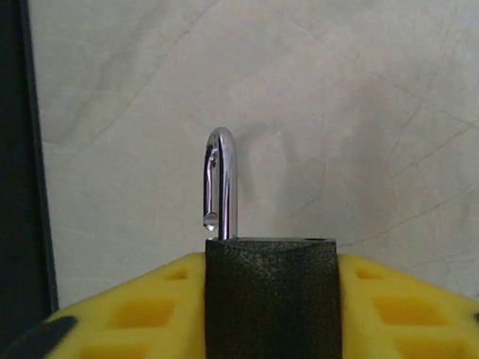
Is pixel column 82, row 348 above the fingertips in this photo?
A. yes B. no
B. no

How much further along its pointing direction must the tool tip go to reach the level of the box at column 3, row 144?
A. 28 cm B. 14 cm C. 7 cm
C. 7 cm

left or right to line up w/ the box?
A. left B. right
A. left

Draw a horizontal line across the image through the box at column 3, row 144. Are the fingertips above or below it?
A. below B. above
A. below

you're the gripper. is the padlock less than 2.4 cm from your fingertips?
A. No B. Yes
B. Yes

